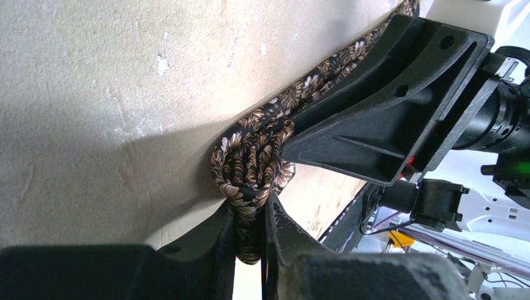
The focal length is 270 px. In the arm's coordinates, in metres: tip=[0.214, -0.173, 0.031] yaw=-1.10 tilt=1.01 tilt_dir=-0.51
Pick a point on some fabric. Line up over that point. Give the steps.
Fabric: at (252, 173)
Going straight down, the gripper lands at: (220, 184)
Error right in the image: about 0.002 m
Error up in the image: about 0.013 m
Image right, in the arm's axes = (cos(yaw), sin(yaw)) = (cos(-1.10), sin(-1.10)) = (0.454, -0.891)
Image up, in the arm's axes = (-sin(yaw), cos(yaw)) = (0.891, 0.454)
Move = error right * image right + error up * image up = 0.002 * (0.454, -0.891) + 0.013 * (0.891, 0.454) = (0.012, 0.004) m
Target = tip + move = (0.214, -0.173) + (0.012, 0.004) = (0.226, -0.169) m
Length of the move = sqrt(0.012^2 + 0.004^2) = 0.013 m
Lined up to begin with (within 0.02 m)? 0.013 < 0.02, so yes
